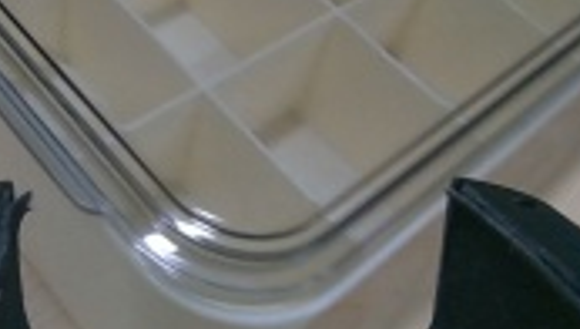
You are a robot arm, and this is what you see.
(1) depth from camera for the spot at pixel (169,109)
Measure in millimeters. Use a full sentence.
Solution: The spot at pixel (169,109) lies at roughly 192 millimeters from the camera.
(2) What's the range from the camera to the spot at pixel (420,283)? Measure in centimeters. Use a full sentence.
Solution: The spot at pixel (420,283) has a depth from the camera of 24.8 centimeters.
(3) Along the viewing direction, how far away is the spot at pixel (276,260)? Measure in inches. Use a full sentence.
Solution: The spot at pixel (276,260) sits 5.4 inches from the camera.
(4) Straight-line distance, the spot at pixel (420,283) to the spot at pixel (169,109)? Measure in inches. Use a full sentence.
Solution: The spot at pixel (169,109) lies at a distance from the spot at pixel (420,283) of about 4.2 inches.
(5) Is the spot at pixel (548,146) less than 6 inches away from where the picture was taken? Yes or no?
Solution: No
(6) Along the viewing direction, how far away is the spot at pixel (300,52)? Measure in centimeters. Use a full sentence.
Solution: The spot at pixel (300,52) has a depth from the camera of 23.2 centimeters.
